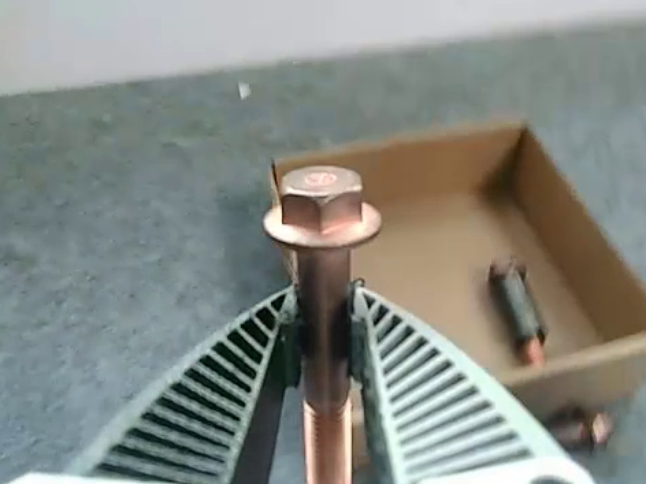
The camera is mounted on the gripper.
the point at (x=37, y=454) depth value	28.7 cm
how much farther the point at (x=144, y=26) is than the copper bolt @ (x=325, y=339)	32.1 cm
the box floor @ (x=433, y=242) distance from lens	36.5 cm
depth at the point at (x=230, y=275)	35.2 cm
the point at (x=37, y=454) to the box floor @ (x=433, y=242) dist	23.0 cm
